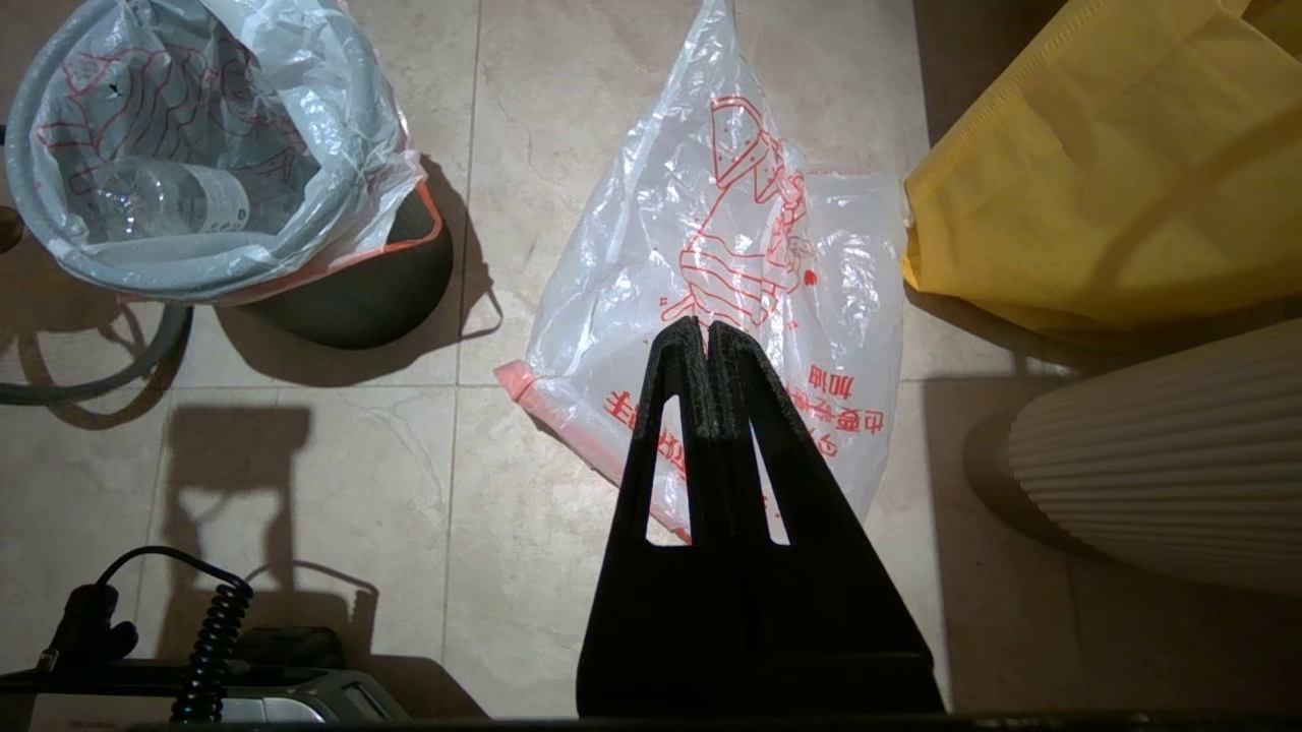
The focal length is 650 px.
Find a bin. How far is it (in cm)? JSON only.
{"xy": [347, 296], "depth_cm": 54.9}
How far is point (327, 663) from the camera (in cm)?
56.9
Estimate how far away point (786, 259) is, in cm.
59.7
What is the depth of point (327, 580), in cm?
63.6
